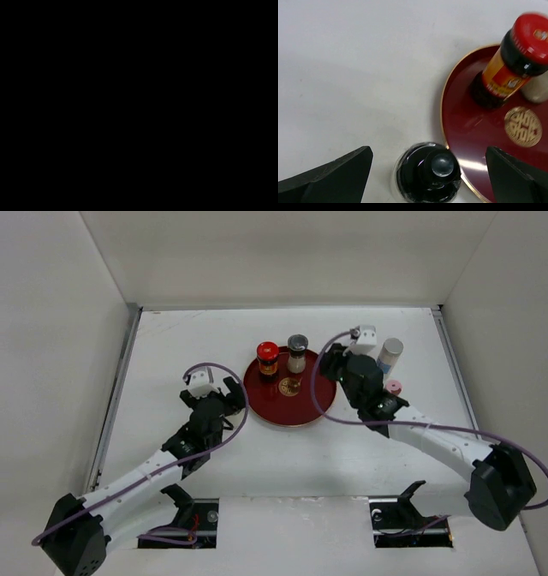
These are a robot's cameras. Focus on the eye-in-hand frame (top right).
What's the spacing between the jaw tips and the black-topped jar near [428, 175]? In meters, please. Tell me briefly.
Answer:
Measured from the fingertips, the black-topped jar near [428, 175] is 0.018 meters away.
